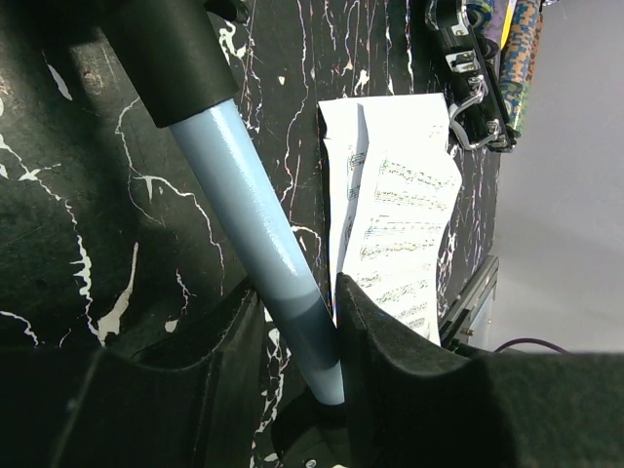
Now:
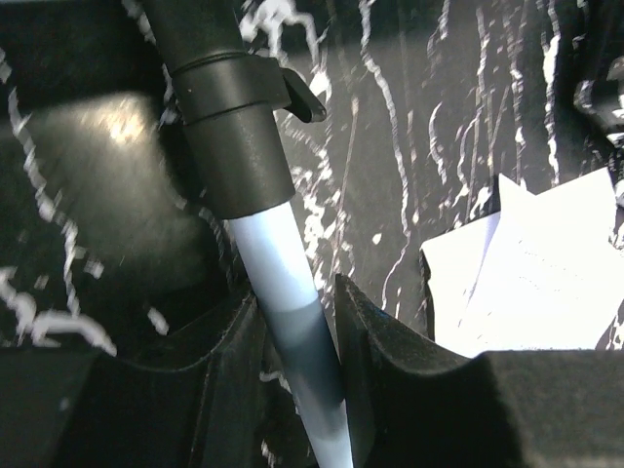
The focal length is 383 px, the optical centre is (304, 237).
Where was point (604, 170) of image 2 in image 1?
[441, 95]
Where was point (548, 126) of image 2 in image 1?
[407, 36]
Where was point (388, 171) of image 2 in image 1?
[291, 15]
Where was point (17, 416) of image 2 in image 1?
on the gripper
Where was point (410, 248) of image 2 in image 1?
[309, 102]
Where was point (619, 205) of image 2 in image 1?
[450, 127]
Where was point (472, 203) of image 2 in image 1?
[355, 80]
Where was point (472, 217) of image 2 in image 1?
[355, 94]
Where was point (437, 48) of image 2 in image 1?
out of view
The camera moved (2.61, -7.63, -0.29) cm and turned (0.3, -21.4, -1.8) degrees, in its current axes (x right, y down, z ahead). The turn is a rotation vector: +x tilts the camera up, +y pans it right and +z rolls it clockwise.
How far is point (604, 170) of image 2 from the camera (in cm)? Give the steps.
Match in image 1: (441, 95)
Lens distortion: small
Without the rotation = (441, 95) rotated by (-0.3, 21.4, 1.8) degrees = (643, 70)
Shift in y = 70 - 170 = -100 px
Pixels from centre = 70 - 237 = -167 px
Depth = (focal length * move down - pixels from centre * move ahead) / shift = (383 * (-7.63) - (-167) * (-0.29)) / (-100) = (-2922.29 - 48.43) / (-100) = -2970.72 / (-100) = 29.7 cm
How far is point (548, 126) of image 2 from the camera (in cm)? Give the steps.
Match in image 1: (407, 36)
Lens distortion: small
Without the rotation = (407, 36) rotated by (-0.3, 21.4, 1.8) degrees = (595, 4)
Shift in y = 4 - 126 = -122 px
Pixels from centre = 4 - 237 = -233 px
Depth = (focal length * move down - pixels from centre * move ahead) / shift = (383 * (-7.63) - (-233) * (-0.29)) / (-122) = (-2922.29 - 67.57) / (-122) = -2989.86 / (-122) = 24.5 cm
